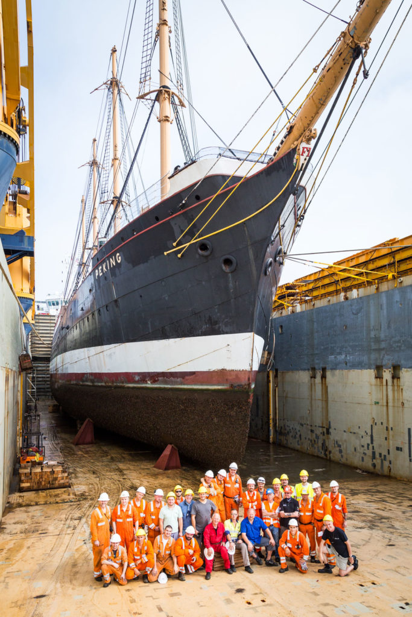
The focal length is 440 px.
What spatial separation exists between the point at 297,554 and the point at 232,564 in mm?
802

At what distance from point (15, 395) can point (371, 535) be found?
8.66 m

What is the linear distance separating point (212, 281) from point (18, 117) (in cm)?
963

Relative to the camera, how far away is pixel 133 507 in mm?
5316

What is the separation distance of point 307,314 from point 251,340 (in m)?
5.54

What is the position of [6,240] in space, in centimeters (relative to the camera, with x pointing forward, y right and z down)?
(1591, -720, -248)

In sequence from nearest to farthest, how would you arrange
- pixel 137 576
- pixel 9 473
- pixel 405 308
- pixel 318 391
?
pixel 137 576 → pixel 9 473 → pixel 405 308 → pixel 318 391

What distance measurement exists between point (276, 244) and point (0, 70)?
6.63m

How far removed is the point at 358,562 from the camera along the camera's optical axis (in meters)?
5.52

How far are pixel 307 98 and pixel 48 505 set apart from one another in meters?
8.93

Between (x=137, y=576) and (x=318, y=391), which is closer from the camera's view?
(x=137, y=576)

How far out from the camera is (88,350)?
1428cm

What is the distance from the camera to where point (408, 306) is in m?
9.87

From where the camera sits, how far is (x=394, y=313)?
10.3 metres

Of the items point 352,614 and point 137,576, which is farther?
point 137,576

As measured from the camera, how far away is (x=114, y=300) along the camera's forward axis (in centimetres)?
1192

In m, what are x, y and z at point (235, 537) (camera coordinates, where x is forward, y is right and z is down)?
(5.56, 0.37, 2.90)

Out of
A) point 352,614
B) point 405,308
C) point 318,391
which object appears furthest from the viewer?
point 318,391

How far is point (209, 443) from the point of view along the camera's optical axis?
30.2ft

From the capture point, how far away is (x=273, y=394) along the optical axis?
52.9 ft

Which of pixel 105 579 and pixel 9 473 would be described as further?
pixel 9 473

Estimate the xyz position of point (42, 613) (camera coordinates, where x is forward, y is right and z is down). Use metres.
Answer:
(4.26, -1.58, 2.96)

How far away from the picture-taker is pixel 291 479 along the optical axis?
34.6 ft
